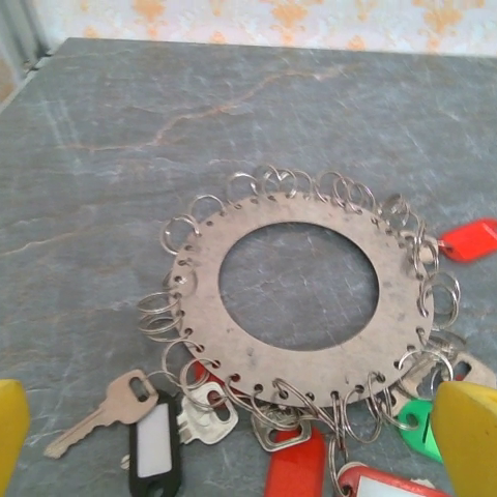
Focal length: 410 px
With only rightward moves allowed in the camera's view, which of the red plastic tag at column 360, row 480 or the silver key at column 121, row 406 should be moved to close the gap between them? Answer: the silver key
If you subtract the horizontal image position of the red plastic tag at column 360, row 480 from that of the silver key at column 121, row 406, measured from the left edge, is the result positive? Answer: no
